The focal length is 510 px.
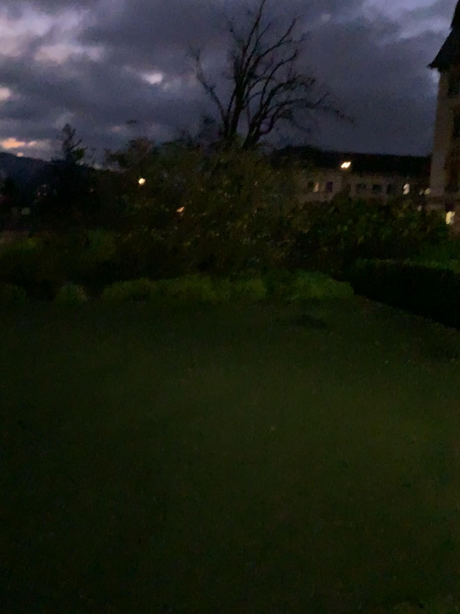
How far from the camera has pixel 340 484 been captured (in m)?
2.80

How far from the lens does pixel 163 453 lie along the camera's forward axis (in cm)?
311

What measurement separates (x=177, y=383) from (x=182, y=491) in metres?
1.61

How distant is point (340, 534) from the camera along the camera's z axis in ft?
7.82

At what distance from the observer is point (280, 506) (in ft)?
8.48

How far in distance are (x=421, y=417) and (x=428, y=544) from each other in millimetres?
1530

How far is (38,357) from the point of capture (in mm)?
4691

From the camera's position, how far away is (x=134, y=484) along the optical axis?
275cm

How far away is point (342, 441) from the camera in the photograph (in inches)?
131

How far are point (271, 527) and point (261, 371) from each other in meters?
2.32

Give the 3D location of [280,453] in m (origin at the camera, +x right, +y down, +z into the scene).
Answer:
(0.32, 0.94, 3.16)

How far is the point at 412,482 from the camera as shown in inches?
112

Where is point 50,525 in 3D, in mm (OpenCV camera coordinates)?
(-839, 1055, 2398)

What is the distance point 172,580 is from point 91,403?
1.90 meters

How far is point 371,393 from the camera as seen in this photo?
426 cm

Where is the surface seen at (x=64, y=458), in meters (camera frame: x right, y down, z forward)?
(-0.97, 0.93, 3.01)

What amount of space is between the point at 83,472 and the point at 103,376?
60.0 inches
